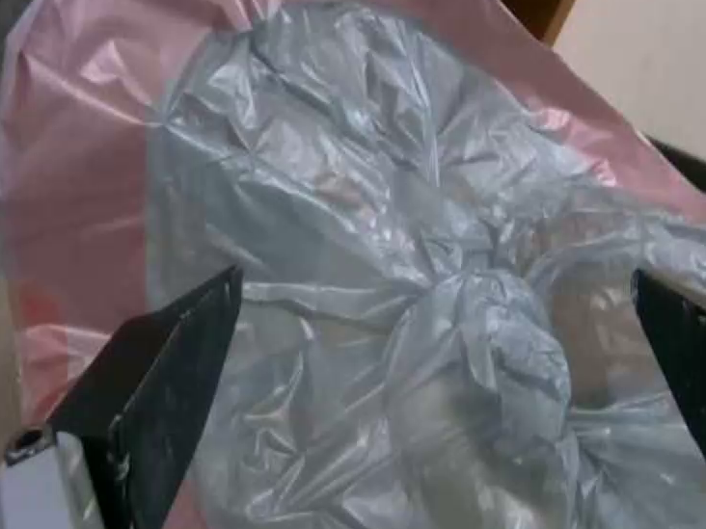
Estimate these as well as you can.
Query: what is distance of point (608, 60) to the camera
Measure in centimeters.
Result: 77.1 cm
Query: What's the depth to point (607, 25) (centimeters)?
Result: 73.5 cm
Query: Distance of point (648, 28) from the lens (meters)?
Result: 0.741 m
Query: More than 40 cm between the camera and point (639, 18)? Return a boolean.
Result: True
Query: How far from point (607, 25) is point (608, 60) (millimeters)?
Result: 52 mm
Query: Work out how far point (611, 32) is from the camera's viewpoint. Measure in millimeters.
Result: 742 mm
